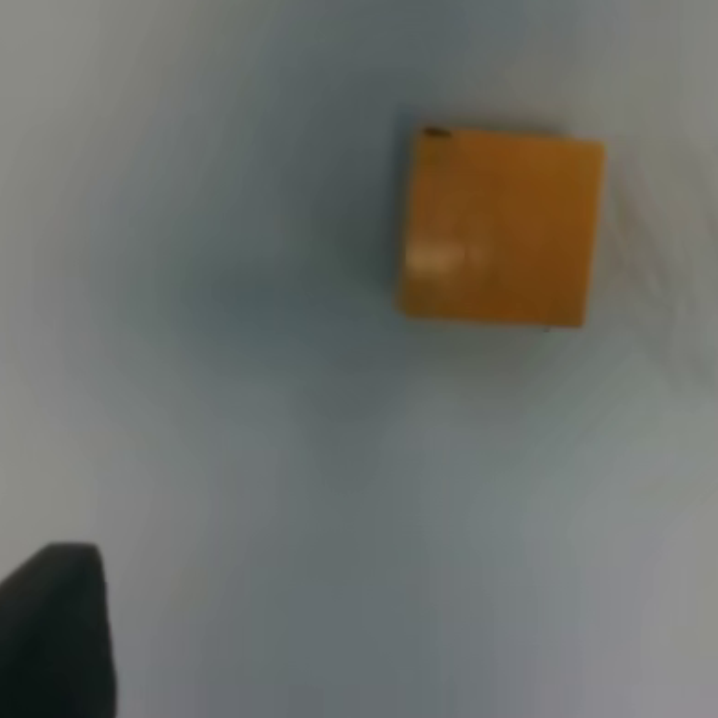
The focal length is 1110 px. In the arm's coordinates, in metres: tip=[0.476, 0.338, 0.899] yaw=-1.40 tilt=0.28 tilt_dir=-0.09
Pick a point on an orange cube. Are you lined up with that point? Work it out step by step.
Orange cube: at (502, 212)
Spot straight below the gripper: (378, 330)
Gap right in the image ≈ 0.026 m
Gap up in the image ≈ 0.034 m
Image right, in the arm's axes = (cos(yaw), sin(yaw)) = (cos(-1.40), sin(-1.40)) = (0.170, -0.985)
Image up, in the arm's axes = (-sin(yaw), cos(yaw)) = (0.985, 0.170)
Move = gap right × image right + gap up × image up = 0.026 × (0.170, -0.985) + 0.034 × (0.985, 0.170) = (0.038, -0.020) m
New position = tip + move = (0.476, 0.338) + (0.038, -0.020) = (0.514, 0.318) m
Distance to move = √(0.038² + (-0.020)²) = 0.043 m
Lined up (within 0.02 m)? 0.043 ≥ 0.02, so no
